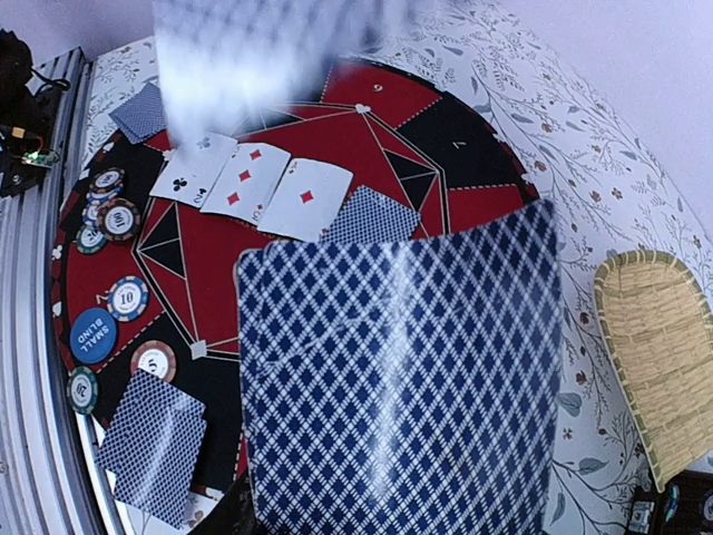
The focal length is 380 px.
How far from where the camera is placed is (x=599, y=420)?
25.8 centimetres

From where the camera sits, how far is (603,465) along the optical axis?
0.790ft

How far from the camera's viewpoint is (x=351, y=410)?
6.1cm

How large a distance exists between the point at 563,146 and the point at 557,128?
0.105 feet

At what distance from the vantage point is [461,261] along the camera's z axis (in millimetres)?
64

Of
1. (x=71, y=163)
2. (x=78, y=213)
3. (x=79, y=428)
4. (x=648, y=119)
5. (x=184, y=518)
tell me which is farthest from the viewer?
(x=648, y=119)

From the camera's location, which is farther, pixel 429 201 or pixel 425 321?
pixel 429 201

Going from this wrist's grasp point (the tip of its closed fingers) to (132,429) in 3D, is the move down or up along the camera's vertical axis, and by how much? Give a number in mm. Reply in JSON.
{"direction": "down", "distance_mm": 65}

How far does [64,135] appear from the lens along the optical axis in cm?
36.1

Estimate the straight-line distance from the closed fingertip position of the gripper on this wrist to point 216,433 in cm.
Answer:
18.8

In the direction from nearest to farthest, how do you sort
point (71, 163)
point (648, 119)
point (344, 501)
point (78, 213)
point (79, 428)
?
point (344, 501) → point (79, 428) → point (78, 213) → point (71, 163) → point (648, 119)

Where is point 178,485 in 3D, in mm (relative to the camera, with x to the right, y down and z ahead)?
(-123, 151, 210)

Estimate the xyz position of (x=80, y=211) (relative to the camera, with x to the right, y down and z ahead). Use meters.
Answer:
(-0.277, -0.054, 0.306)

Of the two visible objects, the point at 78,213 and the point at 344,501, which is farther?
the point at 78,213

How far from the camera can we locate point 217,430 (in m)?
0.24

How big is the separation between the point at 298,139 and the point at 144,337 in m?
0.23

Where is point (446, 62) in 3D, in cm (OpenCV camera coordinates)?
(11.5, -26.7, 44.3)

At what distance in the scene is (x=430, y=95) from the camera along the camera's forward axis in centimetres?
40.4

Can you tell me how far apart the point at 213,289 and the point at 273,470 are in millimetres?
245

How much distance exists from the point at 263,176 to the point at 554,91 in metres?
0.41

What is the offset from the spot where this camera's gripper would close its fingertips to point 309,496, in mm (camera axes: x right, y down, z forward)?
(-10, -11, -35)

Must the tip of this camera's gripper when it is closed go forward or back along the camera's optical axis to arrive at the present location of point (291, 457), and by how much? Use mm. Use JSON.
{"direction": "back", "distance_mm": 32}

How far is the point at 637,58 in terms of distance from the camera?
0.38 metres

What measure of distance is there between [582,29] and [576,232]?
1.211 feet

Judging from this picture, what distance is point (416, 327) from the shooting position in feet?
0.21

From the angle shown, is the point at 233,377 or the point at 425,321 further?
the point at 233,377

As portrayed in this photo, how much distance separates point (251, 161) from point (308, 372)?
305 millimetres
